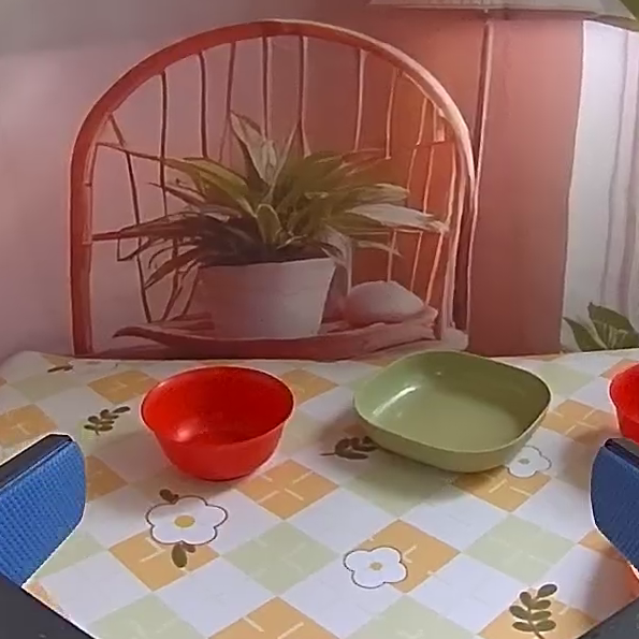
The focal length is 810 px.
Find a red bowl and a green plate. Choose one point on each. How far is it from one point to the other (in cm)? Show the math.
Red bowl: at (216, 421), depth ~ 65.3 cm
Green plate: at (460, 411), depth ~ 67.7 cm
Offset in the image plane ~ 20.5 cm
Depth offset = 67.7 - 65.3 = 2.4 cm
Distance = sqrt(offset in the image plane**2 + depth offset**2) = sqrt(20.5**2 + 2.4**2) = 20.6 cm
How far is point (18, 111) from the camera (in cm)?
70.8
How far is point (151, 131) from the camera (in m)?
0.75
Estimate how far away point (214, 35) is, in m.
0.72
